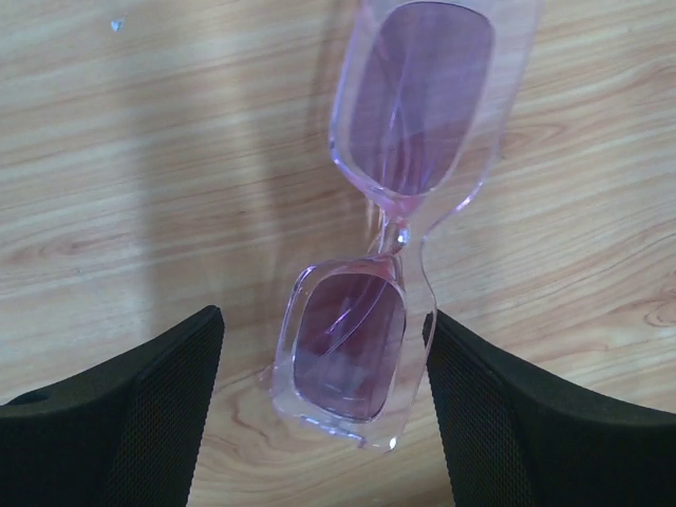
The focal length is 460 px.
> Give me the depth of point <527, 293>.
18 centimetres
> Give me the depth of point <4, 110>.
13 centimetres
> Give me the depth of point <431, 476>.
19 centimetres
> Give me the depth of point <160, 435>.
9 centimetres
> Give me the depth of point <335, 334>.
16 centimetres
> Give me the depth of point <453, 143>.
15 centimetres
